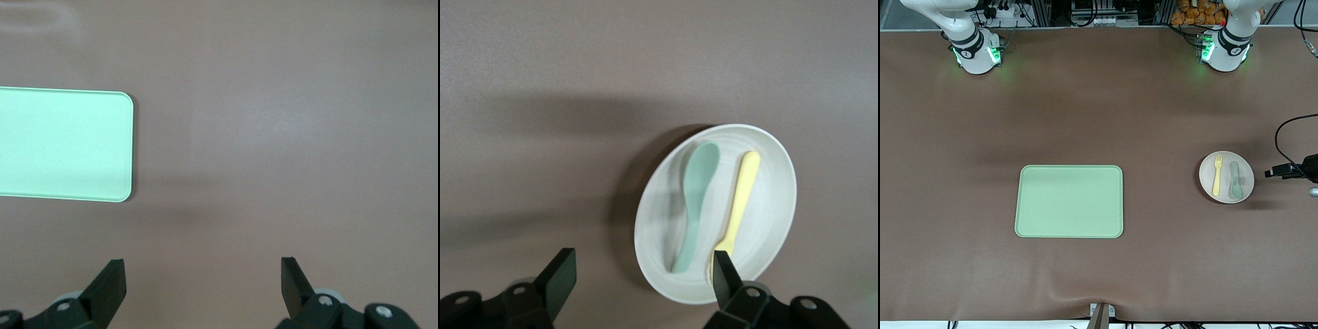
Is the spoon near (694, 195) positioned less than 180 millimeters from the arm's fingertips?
yes

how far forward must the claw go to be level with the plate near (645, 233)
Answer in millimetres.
98

